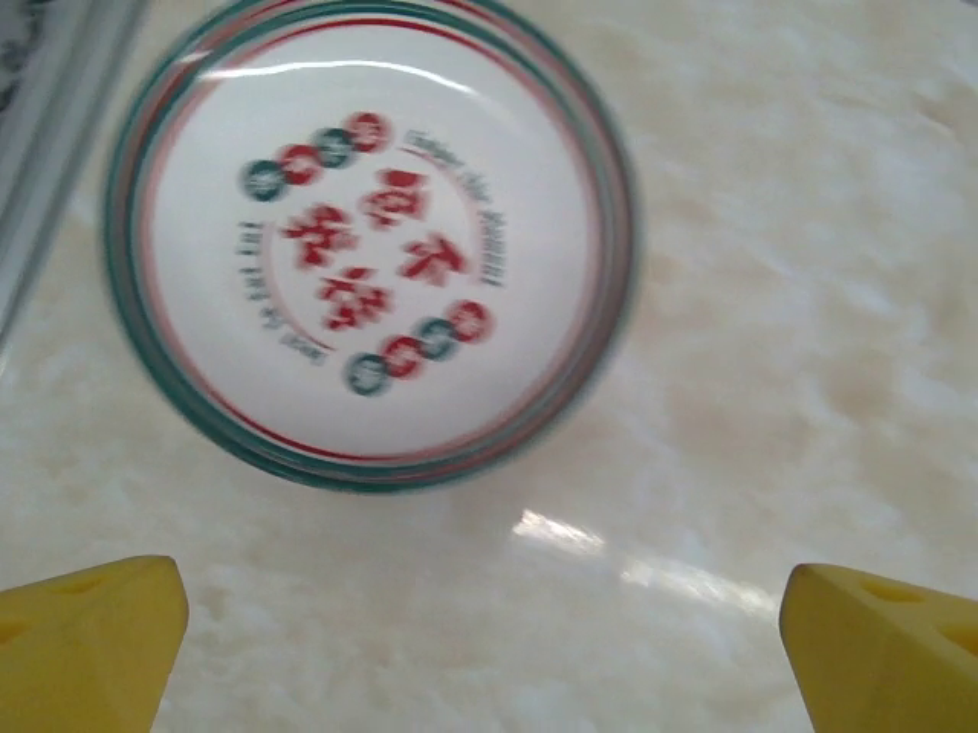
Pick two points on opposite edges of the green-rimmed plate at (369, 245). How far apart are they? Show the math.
Actual span ≈ 19.7 cm
Edges: (104, 245), (637, 245)
Span in pixels = 637 - 104 = 533 px
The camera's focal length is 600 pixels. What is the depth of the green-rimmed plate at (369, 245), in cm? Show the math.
Depth = focal length · actual span / span in pixels = 600 · 19.7 / 533 = 22.2 cm
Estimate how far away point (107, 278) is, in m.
0.212
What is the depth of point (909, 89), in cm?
28.4
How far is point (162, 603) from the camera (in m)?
0.089
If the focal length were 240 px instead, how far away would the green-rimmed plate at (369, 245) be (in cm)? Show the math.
Depth = focal length · actual span / span in pixels = 240 · 19.7 / 533 = 8.9 cm
